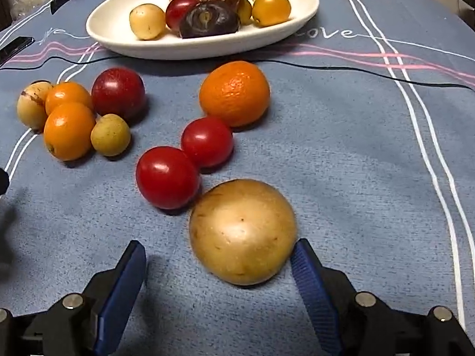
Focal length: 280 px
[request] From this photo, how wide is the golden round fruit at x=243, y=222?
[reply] Roughly 4.3 cm.
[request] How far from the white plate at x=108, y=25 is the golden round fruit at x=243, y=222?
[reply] Around 29.0 cm, point to point.
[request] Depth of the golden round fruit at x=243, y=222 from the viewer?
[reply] Depth: 10.4 cm.
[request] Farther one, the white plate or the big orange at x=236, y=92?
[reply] That would be the white plate.
